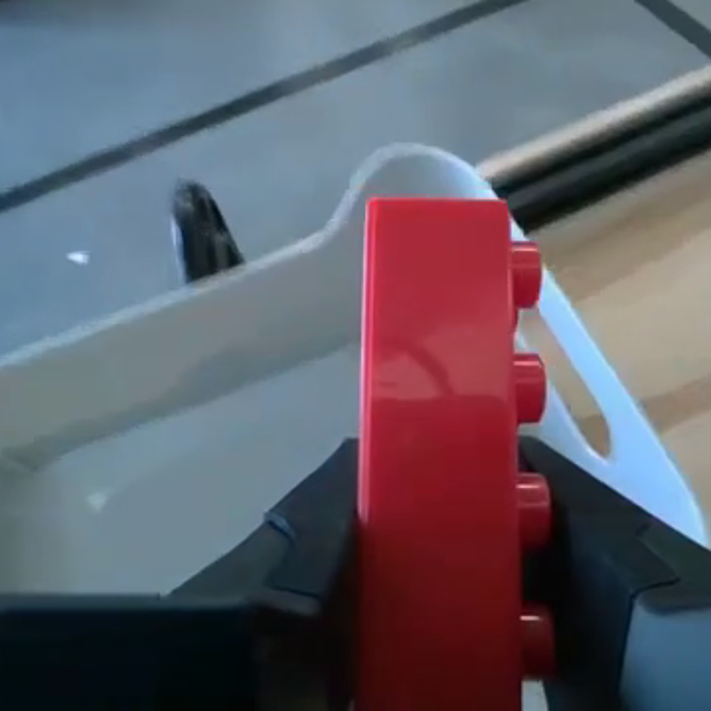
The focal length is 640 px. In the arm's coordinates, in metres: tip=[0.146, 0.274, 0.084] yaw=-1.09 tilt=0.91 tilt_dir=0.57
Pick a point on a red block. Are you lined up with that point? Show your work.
Red block: pixel (431, 356)
Going straight down, the gripper lands at: (445, 472)
Gap right in the image ≈ 0.000 m
Gap up in the image ≈ 0.001 m
Image right, in the arm's axes = (cos(yaw), sin(yaw)) = (cos(-1.09), sin(-1.09)) = (0.462, -0.887)
Image up, in the arm's axes = (-sin(yaw), cos(yaw)) = (0.887, 0.462)
Move = gap right × image right + gap up × image up = 0.000 × (0.462, -0.887) + 0.001 × (0.887, 0.462) = (0.001, 0.000) m
Target = tip + move = (0.146, 0.274) + (0.001, 0.000) = (0.147, 0.274) m
Distance to move = √(0.001² + 0.000²) = 0.001 m
Lined up (within 0.02 m)? 0.001 < 0.02, so yes
